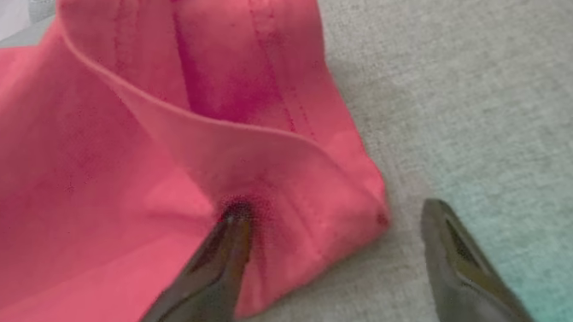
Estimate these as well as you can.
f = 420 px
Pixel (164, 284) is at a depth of 10.8cm.
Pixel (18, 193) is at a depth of 11.8cm.
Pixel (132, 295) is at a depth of 10.9cm.
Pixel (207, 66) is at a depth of 11.5cm.
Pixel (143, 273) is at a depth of 11.2cm.
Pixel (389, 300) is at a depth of 8.9cm.
